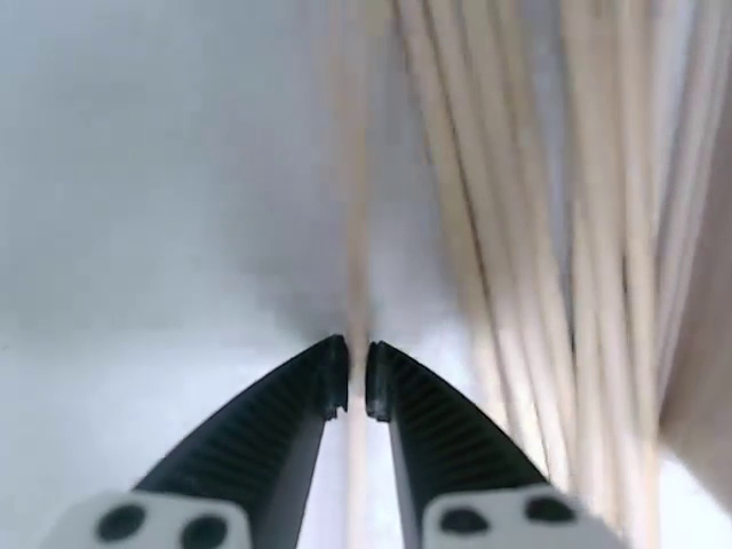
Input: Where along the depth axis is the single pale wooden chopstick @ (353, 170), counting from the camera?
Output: 13.1 centimetres.
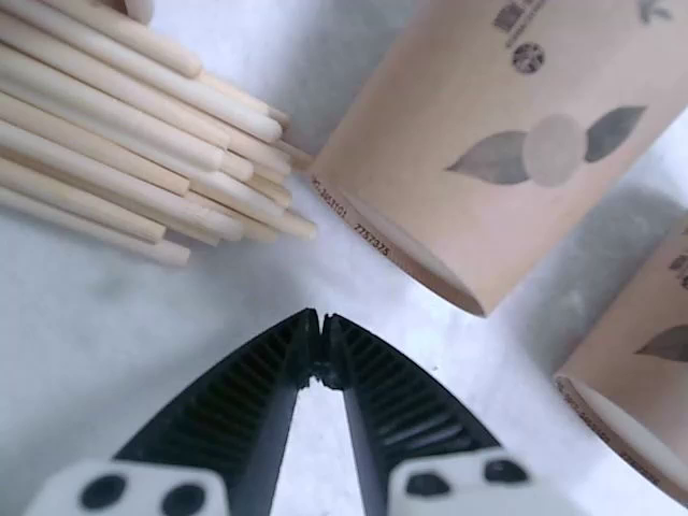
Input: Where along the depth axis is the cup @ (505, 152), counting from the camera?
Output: 10.5 centimetres.
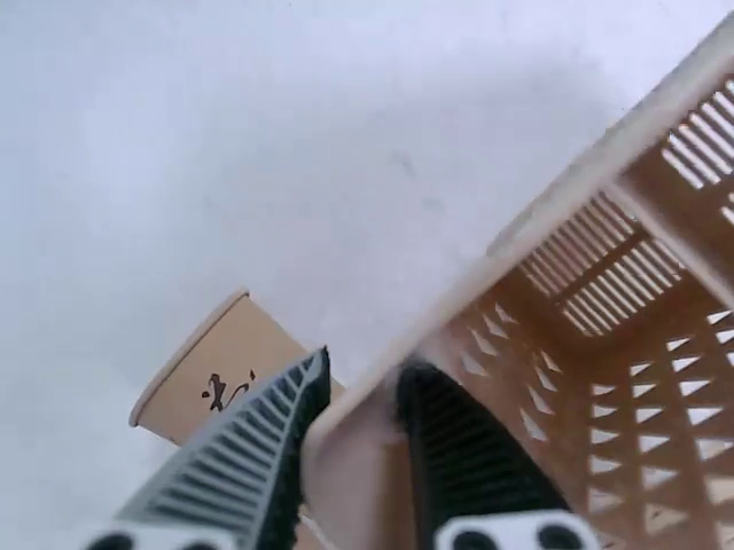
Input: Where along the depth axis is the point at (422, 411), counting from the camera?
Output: 10.5 centimetres.
